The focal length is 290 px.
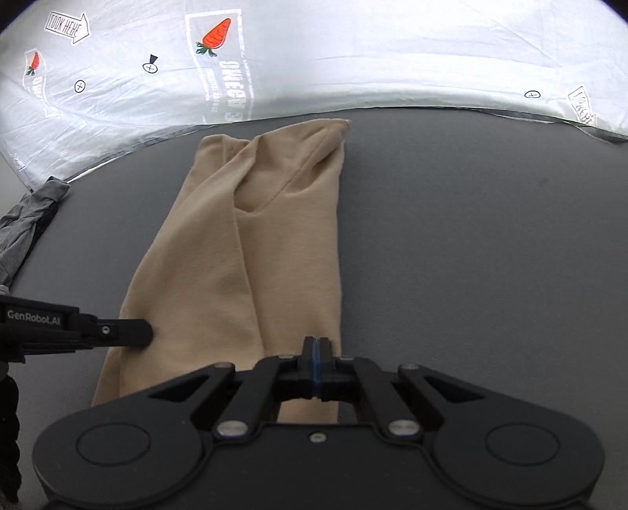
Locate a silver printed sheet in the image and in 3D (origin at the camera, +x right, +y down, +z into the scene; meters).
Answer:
(392, 54), at (0.095, -0.287, 0.301)

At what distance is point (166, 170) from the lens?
0.377 meters

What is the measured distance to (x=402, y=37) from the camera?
27.4 cm

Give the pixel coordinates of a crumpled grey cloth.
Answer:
(28, 223)

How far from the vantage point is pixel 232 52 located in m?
0.309

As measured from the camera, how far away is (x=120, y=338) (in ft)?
0.493

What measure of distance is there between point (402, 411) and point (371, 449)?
16 millimetres

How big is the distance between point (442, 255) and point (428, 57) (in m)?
0.292

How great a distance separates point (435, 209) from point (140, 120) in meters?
0.524

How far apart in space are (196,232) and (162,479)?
18.2 cm

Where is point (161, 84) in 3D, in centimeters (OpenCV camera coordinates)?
(-26.1, -30.9, 35.7)

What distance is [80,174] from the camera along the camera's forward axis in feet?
1.615

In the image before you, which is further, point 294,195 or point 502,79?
point 502,79

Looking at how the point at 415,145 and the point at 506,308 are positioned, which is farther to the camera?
the point at 415,145

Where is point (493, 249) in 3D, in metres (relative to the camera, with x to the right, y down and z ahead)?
(0.142, -0.019, 0.210)

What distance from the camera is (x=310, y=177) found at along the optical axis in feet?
0.827

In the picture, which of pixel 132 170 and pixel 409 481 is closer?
pixel 409 481

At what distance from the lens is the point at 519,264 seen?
19.8 centimetres

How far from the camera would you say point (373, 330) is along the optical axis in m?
0.187
